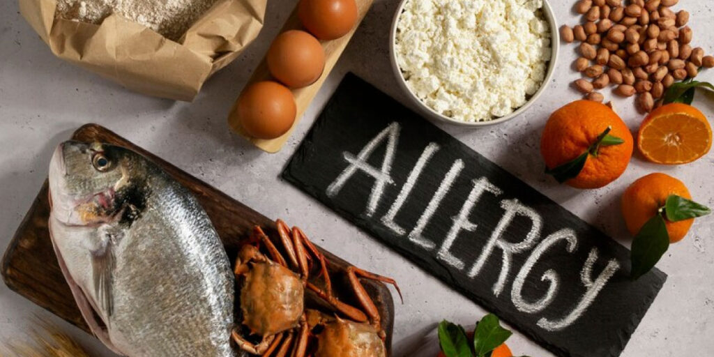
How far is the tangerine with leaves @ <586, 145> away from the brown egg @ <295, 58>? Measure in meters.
Straight line: 0.226m.
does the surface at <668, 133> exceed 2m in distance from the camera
Nope.
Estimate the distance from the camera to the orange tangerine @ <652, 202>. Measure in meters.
Close to 0.812m.
